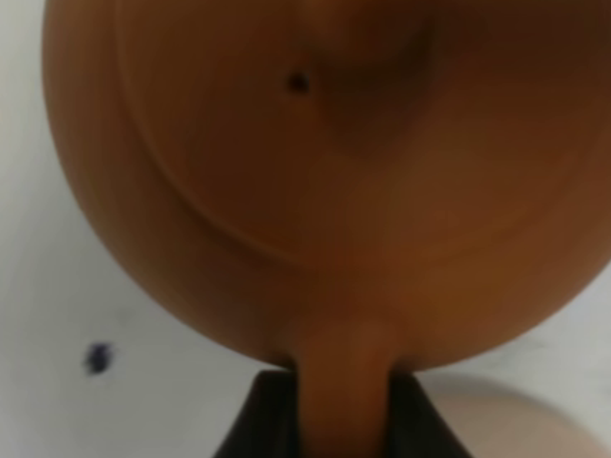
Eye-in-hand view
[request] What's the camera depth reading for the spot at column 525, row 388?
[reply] Approximately 23.1 centimeters.
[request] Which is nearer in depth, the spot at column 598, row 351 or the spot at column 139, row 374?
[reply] The spot at column 598, row 351.
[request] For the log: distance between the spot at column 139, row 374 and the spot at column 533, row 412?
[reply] Approximately 12.5 centimeters.
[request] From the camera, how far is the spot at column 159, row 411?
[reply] Approximately 28.3 centimeters.
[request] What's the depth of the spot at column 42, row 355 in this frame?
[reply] That's 30.0 centimeters.
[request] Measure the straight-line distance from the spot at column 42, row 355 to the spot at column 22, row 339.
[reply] It's about 0.9 centimeters.
